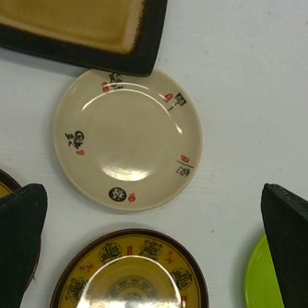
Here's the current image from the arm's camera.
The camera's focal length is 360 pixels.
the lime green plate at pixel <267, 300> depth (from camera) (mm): 379
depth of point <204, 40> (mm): 418
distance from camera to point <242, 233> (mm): 389
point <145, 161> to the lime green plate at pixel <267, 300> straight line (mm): 198
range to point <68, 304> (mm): 320
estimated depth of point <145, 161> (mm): 368
